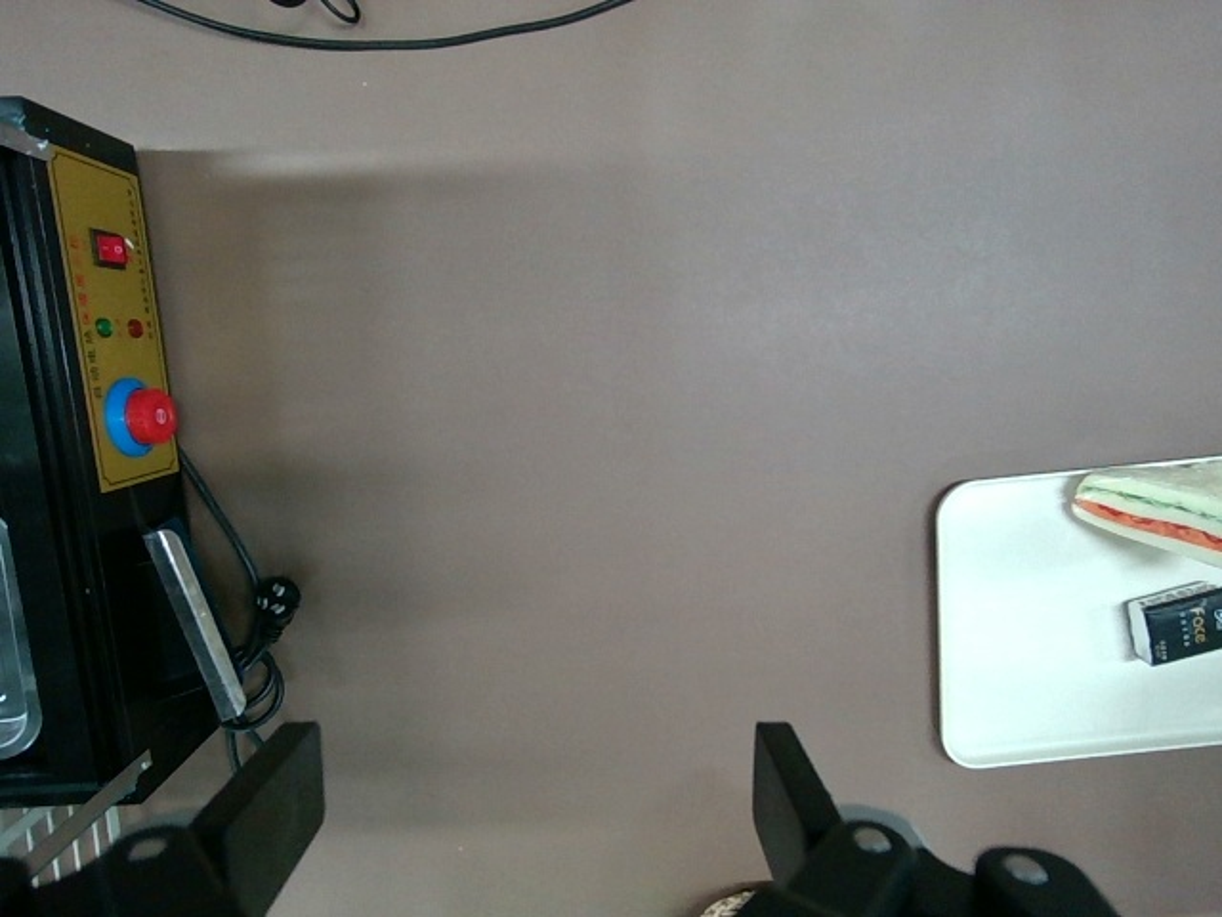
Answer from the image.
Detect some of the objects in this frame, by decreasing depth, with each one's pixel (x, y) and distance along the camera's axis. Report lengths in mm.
- white rectangular tray: [1039, 663]; 633 mm
- small black box: [1182, 621]; 602 mm
- sandwich: [1177, 509]; 539 mm

